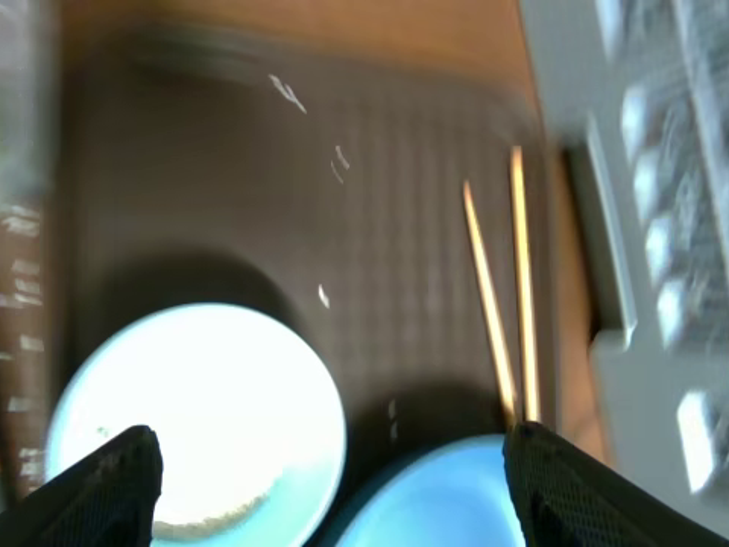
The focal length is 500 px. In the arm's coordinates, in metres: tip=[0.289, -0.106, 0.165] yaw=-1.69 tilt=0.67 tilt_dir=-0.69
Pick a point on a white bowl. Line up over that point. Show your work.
White bowl: pixel (204, 373)
Going straight down, the gripper lands at: (206, 370)
Offset right in the picture ≈ -0.001 m
Offset up in the picture ≈ -0.002 m
Picture right, in the arm's axes = (cos(yaw), sin(yaw)) = (cos(-1.69), sin(-1.69)) = (-0.119, -0.993)
Picture up, in the arm's axes = (-sin(yaw), cos(yaw)) = (0.993, -0.119)
Move = offset right · picture right + offset up · picture up = -0.001 · (-0.119, -0.993) + (-0.002) · (0.993, -0.119) = (-0.002, 0.001) m
Target = tip + move = (0.289, -0.106) + (-0.002, 0.001) = (0.287, -0.105) m
Length of the move = √((-0.002)² + 0.001²) = 0.002 m
Lined up already (within 0.02 m)? 0.002 < 0.02, so yes
